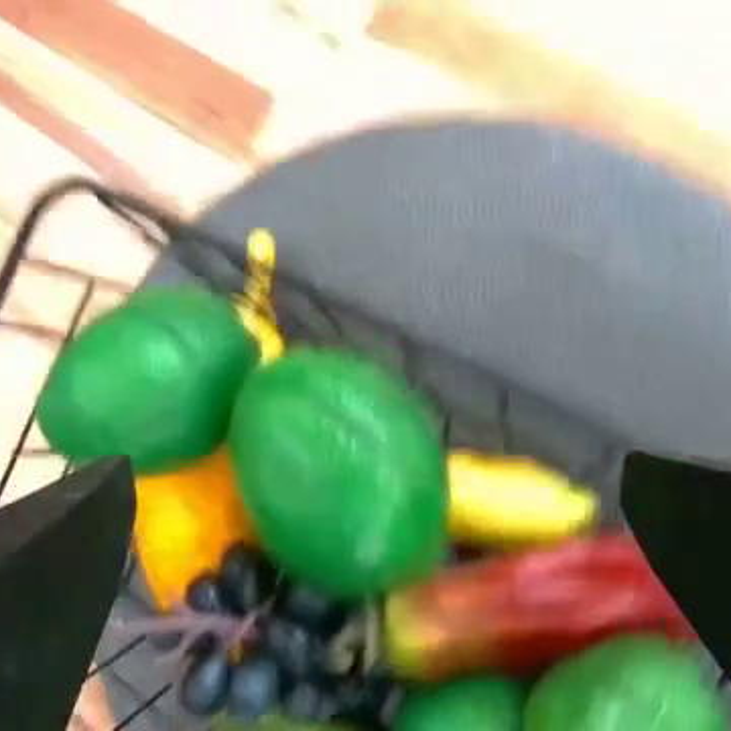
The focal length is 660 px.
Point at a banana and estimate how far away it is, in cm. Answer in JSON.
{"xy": [512, 498], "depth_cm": 23.7}
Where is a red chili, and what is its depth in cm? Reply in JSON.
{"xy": [533, 597], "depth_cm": 19.9}
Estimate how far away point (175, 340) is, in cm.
22.9
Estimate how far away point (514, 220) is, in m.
0.281
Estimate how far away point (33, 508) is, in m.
0.082
